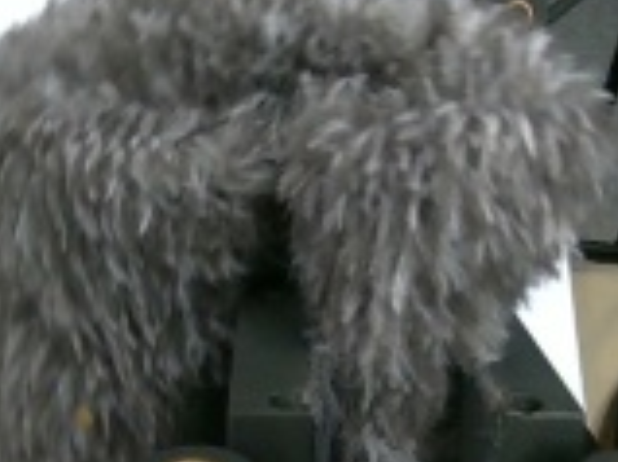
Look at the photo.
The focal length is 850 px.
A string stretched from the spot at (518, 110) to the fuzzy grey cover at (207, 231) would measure 4 centimetres.
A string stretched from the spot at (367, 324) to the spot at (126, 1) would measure 5 centimetres.
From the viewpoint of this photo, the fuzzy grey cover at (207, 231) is 9 centimetres away.
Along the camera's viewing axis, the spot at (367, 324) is 8 centimetres out.
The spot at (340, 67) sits 10 centimetres from the camera.
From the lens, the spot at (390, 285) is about 8 centimetres away.
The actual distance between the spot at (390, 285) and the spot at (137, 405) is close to 4 centimetres.
